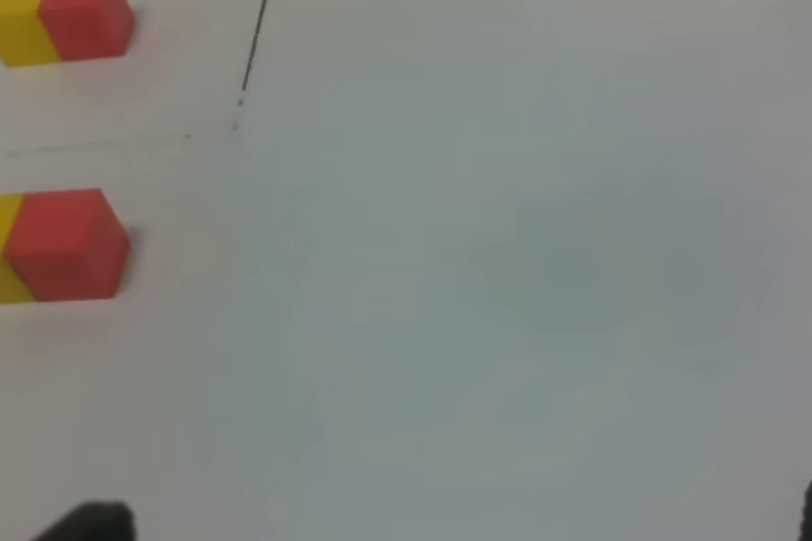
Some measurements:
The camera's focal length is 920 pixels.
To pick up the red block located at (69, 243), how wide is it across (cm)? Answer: about 5.8 cm
